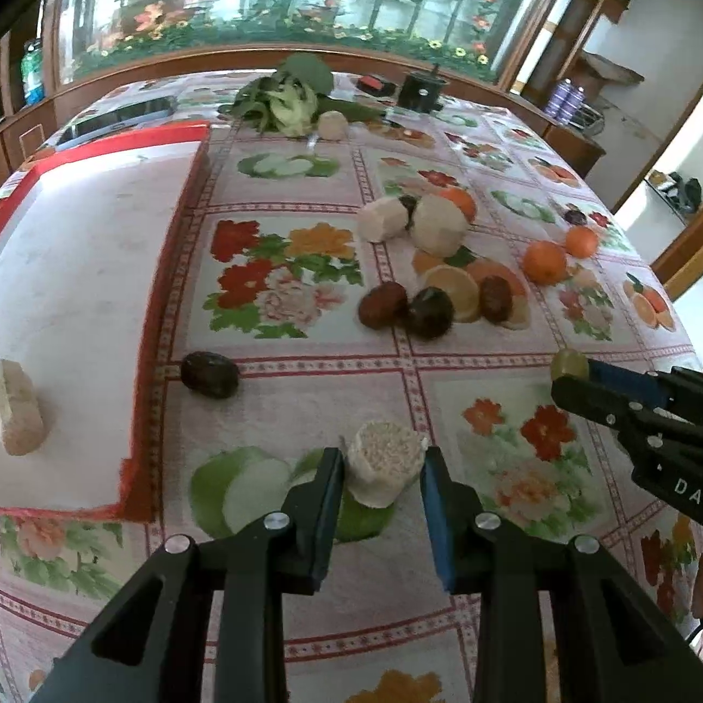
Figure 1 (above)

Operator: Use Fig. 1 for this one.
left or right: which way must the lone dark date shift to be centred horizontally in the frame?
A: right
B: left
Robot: A: right
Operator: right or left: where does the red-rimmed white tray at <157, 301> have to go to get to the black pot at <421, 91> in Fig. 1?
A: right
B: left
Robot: A: right
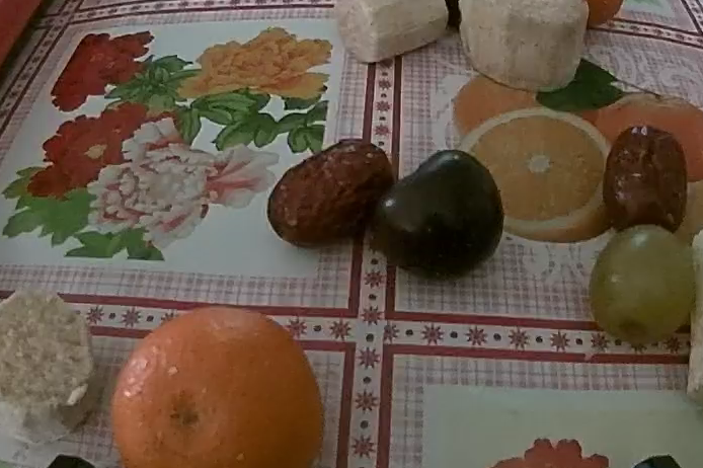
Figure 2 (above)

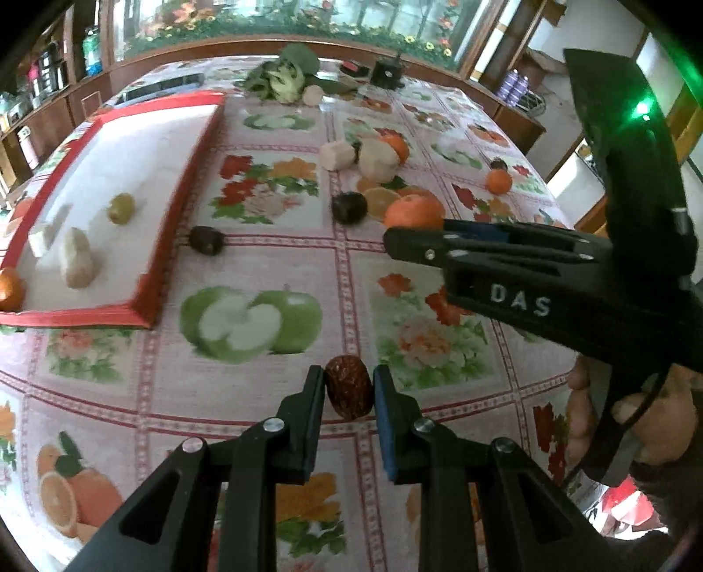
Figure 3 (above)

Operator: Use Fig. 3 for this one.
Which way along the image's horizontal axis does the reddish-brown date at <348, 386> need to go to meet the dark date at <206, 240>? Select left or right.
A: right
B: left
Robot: B: left
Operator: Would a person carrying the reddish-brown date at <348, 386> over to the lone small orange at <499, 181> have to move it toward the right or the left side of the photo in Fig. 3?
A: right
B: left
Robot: A: right
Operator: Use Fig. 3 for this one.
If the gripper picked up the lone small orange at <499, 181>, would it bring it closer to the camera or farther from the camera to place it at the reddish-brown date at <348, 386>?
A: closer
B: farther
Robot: A: closer
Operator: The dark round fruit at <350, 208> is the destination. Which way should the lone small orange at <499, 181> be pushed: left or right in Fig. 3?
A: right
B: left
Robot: B: left
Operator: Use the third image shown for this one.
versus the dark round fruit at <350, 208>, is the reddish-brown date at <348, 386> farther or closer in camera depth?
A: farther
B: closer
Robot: B: closer
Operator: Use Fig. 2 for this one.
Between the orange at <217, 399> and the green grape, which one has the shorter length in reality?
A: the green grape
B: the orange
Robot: A: the green grape
